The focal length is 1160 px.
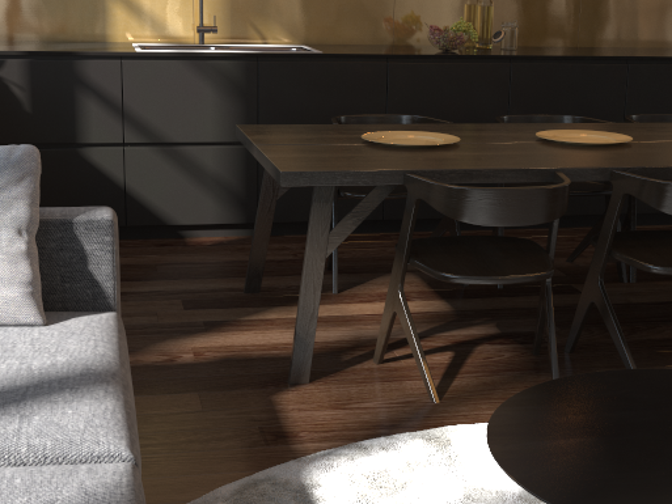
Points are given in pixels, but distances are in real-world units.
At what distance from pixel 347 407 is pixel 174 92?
2.43 metres

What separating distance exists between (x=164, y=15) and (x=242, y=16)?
41cm

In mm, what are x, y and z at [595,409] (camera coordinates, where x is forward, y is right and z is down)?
(2185, 493, 299)

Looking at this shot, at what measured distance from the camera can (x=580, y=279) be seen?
500 centimetres

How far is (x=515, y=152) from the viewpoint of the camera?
13.0 ft

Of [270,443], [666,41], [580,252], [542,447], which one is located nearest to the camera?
[542,447]

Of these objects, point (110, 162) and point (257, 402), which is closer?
point (257, 402)

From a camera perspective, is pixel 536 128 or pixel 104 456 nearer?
pixel 104 456

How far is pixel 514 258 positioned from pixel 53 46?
2.87m

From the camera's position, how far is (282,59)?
5.51m

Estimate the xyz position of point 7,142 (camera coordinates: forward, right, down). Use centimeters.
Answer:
(531, -150, -50)

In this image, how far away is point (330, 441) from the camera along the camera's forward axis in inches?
126

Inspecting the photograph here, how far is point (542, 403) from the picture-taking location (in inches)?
86.9

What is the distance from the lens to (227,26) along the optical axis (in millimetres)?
6088

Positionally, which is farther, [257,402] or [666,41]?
[666,41]

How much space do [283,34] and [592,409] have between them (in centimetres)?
430

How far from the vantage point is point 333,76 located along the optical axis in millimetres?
5554

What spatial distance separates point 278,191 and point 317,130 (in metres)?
0.31

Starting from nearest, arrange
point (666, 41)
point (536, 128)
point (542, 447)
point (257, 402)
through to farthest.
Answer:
point (542, 447), point (257, 402), point (536, 128), point (666, 41)

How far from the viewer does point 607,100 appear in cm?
587

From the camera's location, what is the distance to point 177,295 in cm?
463

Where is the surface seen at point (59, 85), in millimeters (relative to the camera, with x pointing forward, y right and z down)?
(5305, -1256, -755)

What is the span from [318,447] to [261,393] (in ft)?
1.47
